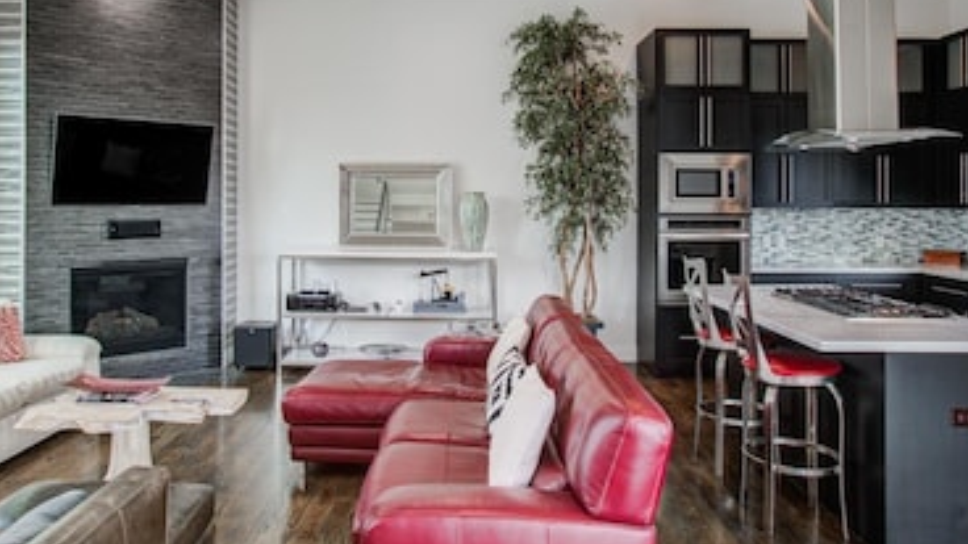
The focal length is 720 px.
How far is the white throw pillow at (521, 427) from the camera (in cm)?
222.7
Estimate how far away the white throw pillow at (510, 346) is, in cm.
348.8
